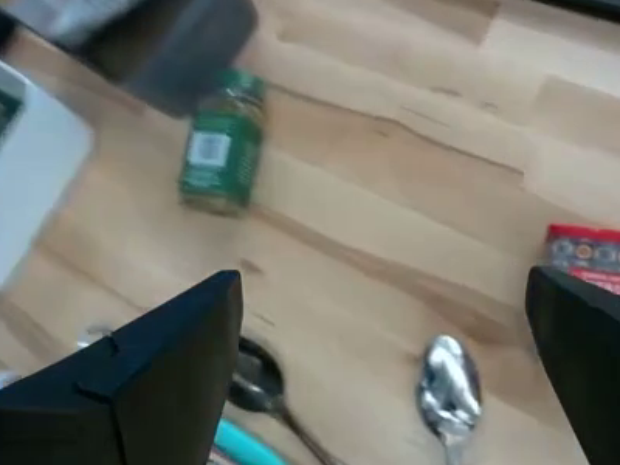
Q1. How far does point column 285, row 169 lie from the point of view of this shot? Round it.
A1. 40 centimeters

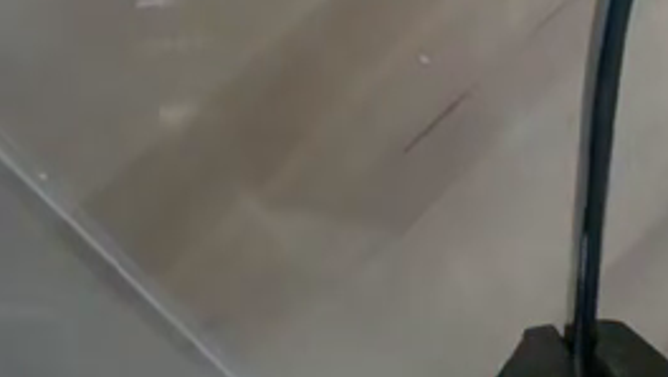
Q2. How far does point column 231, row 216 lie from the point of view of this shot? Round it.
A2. 12 centimeters

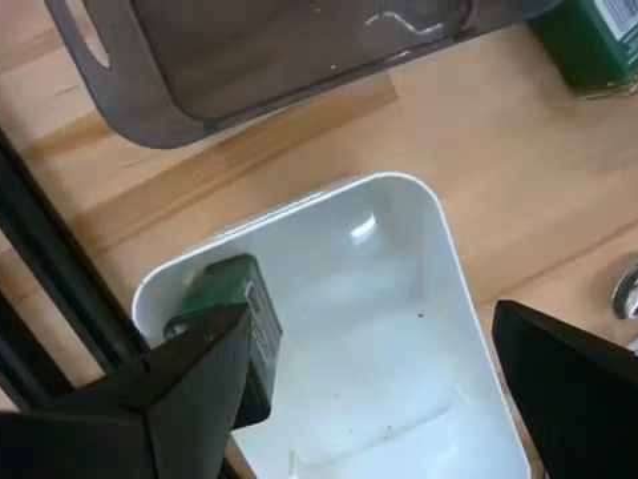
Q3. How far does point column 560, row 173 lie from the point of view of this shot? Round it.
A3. 26 centimeters

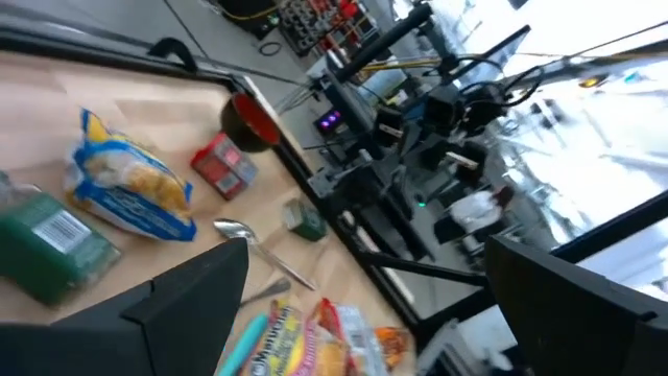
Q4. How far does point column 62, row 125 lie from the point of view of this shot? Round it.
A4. 34 centimeters

